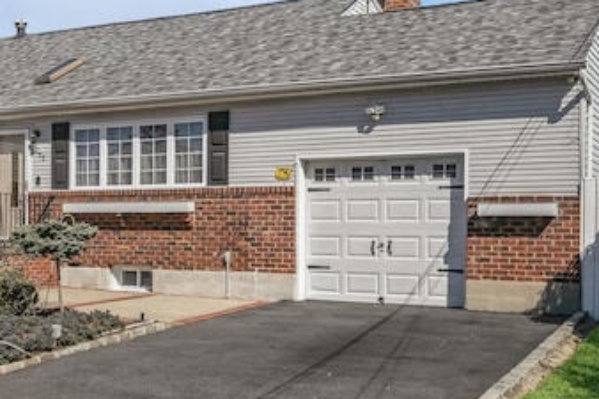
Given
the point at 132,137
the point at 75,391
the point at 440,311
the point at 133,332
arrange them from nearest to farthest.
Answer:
the point at 75,391 → the point at 133,332 → the point at 440,311 → the point at 132,137

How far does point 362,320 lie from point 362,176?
300cm

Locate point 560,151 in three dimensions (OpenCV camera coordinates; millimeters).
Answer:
(3951, -749, 13865)

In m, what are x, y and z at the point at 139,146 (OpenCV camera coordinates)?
(-3.18, -1.05, 17.16)

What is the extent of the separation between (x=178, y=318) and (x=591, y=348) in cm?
584

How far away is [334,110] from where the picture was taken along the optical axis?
51.0 ft

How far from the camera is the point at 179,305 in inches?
588

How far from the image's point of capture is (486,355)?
1057 cm

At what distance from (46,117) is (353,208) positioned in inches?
274

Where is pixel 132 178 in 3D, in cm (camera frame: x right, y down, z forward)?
(-333, -41, 1720)

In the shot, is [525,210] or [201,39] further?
[201,39]

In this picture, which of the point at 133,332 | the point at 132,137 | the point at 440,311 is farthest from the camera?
the point at 132,137

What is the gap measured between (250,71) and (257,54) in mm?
1093

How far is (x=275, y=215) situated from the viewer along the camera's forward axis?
15902mm

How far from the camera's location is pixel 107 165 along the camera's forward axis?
1745 cm

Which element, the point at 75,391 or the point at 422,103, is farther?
the point at 422,103

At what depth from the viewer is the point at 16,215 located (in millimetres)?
18272

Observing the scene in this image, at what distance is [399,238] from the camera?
15204 millimetres

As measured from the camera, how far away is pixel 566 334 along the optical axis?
1157cm

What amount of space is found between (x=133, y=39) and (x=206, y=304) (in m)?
8.27

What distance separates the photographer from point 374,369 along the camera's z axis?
32.2ft

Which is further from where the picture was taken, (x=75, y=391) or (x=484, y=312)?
(x=484, y=312)

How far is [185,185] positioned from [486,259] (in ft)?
18.9
